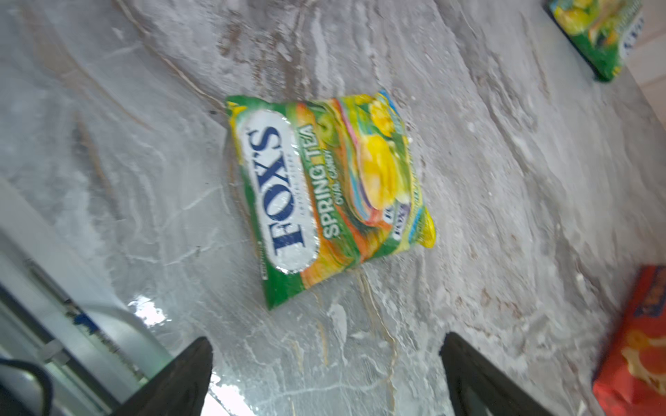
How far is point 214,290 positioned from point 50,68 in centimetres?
16.6

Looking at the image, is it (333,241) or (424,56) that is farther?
(424,56)

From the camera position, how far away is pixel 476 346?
217 mm

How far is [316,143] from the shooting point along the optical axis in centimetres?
15.5

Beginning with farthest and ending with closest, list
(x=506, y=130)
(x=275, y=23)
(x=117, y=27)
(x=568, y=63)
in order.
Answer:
(x=568, y=63), (x=506, y=130), (x=275, y=23), (x=117, y=27)

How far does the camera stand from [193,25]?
0.177 metres

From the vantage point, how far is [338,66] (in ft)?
0.698

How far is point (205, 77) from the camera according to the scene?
17.5cm

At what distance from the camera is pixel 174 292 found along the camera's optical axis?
0.494 ft

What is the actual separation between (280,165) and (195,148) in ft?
0.224

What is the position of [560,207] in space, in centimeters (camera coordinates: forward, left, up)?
(28.3, -28.5, 0.8)

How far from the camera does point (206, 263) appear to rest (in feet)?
0.520

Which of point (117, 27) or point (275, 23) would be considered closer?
point (117, 27)

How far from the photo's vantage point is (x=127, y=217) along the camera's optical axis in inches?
5.83

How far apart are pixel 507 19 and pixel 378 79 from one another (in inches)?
9.13

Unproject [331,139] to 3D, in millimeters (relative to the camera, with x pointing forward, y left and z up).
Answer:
(160, -3, 48)

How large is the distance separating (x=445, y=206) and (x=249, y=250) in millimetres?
186

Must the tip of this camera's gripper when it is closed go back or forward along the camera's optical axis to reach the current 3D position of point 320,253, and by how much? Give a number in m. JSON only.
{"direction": "forward", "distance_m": 0.056}

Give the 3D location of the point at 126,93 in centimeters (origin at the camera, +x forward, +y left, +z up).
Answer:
(15.8, 13.5, 7.7)

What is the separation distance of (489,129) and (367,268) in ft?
0.694

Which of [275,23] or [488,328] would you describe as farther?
[488,328]

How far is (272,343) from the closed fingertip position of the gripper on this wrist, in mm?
86

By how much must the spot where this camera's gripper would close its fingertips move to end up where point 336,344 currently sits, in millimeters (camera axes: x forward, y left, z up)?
(84, -9, -41)

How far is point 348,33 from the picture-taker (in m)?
0.221

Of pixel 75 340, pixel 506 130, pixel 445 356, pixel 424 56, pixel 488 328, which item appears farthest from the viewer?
pixel 506 130

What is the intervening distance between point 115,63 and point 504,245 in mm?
366

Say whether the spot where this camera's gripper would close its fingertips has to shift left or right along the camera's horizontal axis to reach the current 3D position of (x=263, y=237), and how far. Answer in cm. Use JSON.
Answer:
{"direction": "left", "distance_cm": 3.8}
